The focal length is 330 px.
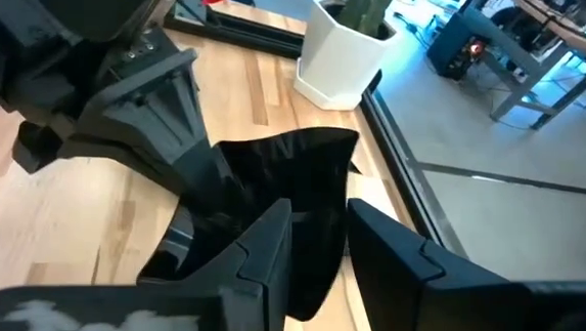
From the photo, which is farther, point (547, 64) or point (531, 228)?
point (547, 64)

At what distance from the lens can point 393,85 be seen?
9.610 feet

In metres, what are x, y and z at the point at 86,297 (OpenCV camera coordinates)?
(-0.022, 0.014, 0.035)

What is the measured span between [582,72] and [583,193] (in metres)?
1.424

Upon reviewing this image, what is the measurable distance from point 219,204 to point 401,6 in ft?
16.740

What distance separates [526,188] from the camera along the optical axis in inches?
97.96

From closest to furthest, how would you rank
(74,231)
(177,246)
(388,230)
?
1. (388,230)
2. (177,246)
3. (74,231)

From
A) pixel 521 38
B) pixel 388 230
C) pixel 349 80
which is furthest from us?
pixel 521 38

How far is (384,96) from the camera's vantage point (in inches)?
106.83

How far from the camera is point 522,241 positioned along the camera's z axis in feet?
6.610

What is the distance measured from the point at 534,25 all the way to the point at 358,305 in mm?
3833

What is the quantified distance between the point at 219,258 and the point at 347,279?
310mm

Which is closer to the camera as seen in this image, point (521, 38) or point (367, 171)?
point (367, 171)

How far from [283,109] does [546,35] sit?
11.764 feet

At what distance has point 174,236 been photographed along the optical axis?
0.160 m

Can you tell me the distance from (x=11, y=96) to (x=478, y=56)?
157.01 inches

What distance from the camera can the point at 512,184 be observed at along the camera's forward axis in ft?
8.008

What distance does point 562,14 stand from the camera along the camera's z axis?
299.8 cm

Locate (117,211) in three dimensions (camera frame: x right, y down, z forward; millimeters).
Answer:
(-165, 43, 312)

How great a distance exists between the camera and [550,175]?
2762 mm

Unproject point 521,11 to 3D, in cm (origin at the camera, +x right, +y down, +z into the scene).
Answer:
(223.7, -150.4, 317.5)

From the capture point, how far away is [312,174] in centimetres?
14.2

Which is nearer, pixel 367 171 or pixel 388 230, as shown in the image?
pixel 388 230
